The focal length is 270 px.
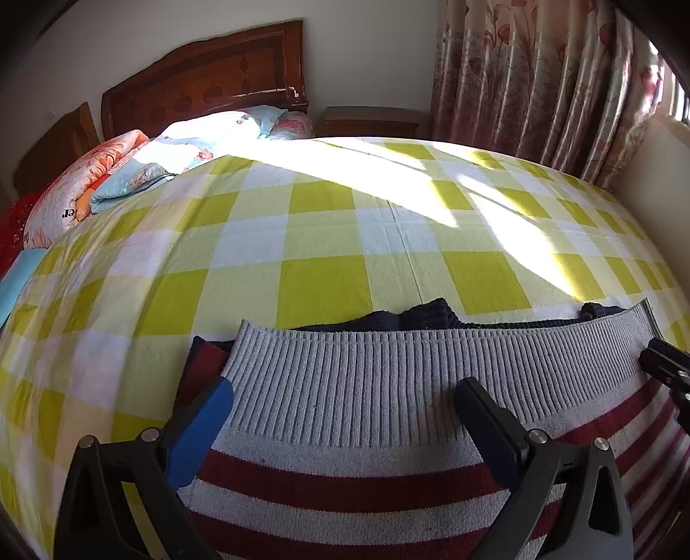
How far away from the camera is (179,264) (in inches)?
7.20

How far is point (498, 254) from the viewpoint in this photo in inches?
7.20

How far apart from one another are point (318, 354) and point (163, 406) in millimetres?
97

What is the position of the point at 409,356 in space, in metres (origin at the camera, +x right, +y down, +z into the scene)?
(0.032, 0.027, 0.125)

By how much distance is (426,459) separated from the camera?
9.5 cm

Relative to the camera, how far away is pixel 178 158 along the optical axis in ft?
1.795

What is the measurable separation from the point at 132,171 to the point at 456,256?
91.7 cm

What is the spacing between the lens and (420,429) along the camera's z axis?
10.3 cm

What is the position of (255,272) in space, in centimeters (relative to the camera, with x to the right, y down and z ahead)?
(-6.0, -1.9, 17.4)

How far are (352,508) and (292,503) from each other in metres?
0.025

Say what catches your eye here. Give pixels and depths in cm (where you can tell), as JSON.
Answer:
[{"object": "red-and-white striped sweater", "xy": [345, 483], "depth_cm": 9.1}, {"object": "green checked bed sheet", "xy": [319, 241], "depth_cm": 19.1}, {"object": "nightstand", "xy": [371, 123], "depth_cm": 108.3}, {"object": "wooden headboard", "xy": [207, 86]}, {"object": "wide grey ribbed hem", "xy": [388, 379], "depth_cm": 11.9}]

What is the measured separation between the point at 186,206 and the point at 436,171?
0.910ft

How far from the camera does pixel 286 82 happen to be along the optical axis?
1.063m

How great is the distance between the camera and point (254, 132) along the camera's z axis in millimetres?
821

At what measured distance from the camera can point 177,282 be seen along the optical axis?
0.171 meters

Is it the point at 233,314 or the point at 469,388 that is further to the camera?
the point at 233,314

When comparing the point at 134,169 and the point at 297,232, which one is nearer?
the point at 297,232

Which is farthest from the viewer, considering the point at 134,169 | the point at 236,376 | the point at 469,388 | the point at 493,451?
the point at 134,169
